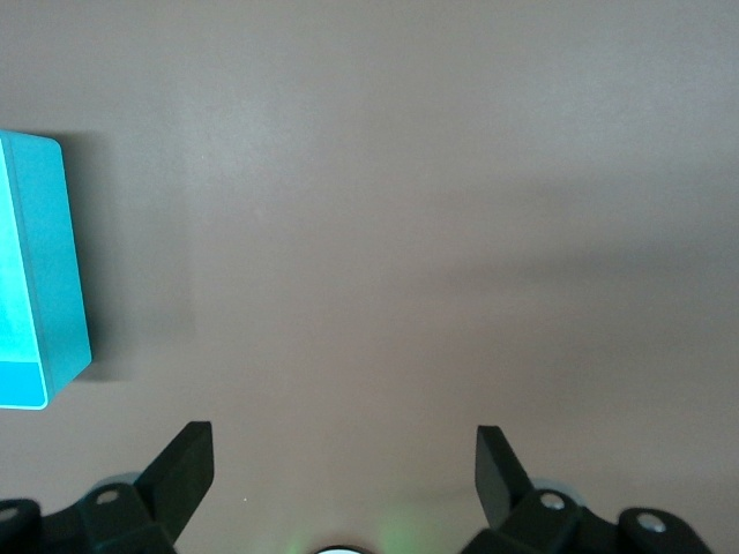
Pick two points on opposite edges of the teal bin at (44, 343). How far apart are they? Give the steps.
Physical span ≈ 31.5 cm
Edge pixels: (45, 137), (45, 406)
Apparent span = 406 - 137 = 269 px
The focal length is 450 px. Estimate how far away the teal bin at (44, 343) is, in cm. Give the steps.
Depth = focal length × physical span / apparent span = 450 × 31.5 / 269 = 52.7 cm
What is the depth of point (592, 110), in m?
0.520
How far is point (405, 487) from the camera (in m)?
0.663
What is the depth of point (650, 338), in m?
0.594
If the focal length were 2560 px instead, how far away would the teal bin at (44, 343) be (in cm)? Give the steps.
Depth = focal length × physical span / apparent span = 2560 × 31.5 / 269 = 299.8 cm
